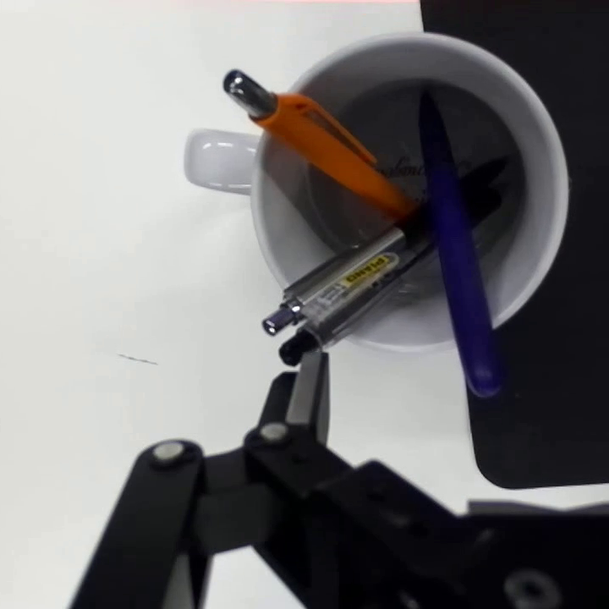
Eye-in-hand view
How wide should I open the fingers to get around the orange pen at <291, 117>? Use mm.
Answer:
Maybe 14 mm.
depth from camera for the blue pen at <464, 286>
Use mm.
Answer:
162 mm or so.
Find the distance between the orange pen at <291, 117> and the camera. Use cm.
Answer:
It's about 14.9 cm away.
